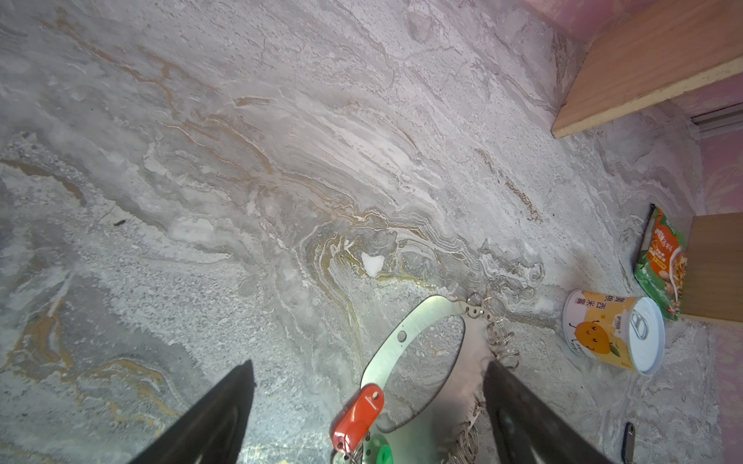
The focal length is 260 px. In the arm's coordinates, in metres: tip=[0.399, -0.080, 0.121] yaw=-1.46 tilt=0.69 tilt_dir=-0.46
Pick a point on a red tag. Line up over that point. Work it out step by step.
Red tag: pixel (357, 421)
Spot straight below the gripper: (304, 316)
Gap right in the picture ≈ 0.039 m
Gap up in the picture ≈ -0.075 m
Picture right, in the arm's axes = (cos(yaw), sin(yaw)) = (cos(-1.46), sin(-1.46)) = (0.111, -0.994)
Picture up, in the arm's axes = (-sin(yaw), cos(yaw)) = (0.994, 0.111)
Move = gap right * picture right + gap up * picture up = 0.039 * (0.111, -0.994) + (-0.075) * (0.994, 0.111) = (-0.070, -0.047) m
Target = tip + move = (0.399, -0.080) + (-0.070, -0.047) = (0.329, -0.127) m
Length of the move = sqrt((-0.070)^2 + (-0.047)^2) = 0.084 m
Already lined up (within 0.02 m)? 0.084 >= 0.02, so no
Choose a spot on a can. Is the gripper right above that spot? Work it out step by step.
Can: pixel (612, 327)
Spot straight below the gripper: (304, 316)
Gap right in the picture ≈ 0.306 m
Gap up in the picture ≈ -0.028 m
Picture right, in the arm's axes = (cos(yaw), sin(yaw)) = (cos(-1.46), sin(-1.46)) = (0.111, -0.994)
Picture up, in the arm's axes = (-sin(yaw), cos(yaw)) = (0.994, 0.111)
Move = gap right * picture right + gap up * picture up = 0.306 * (0.111, -0.994) + (-0.028) * (0.994, 0.111) = (0.006, -0.307) m
Target = tip + move = (0.399, -0.080) + (0.006, -0.307) = (0.405, -0.387) m
Length of the move = sqrt(0.006^2 + (-0.307)^2) = 0.307 m
Lined up (within 0.02 m)? 0.307 >= 0.02, so no
